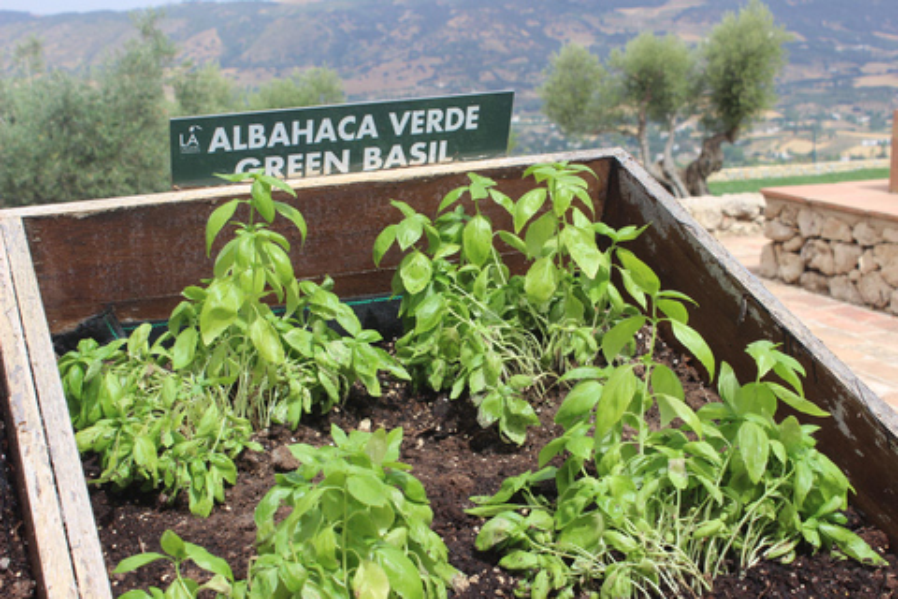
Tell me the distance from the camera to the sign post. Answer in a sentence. The camera is 1.89 m from the sign post.
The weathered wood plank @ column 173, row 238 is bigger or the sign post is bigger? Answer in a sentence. my pick is the weathered wood plank
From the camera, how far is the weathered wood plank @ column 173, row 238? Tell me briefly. About 1.85 m from the camera.
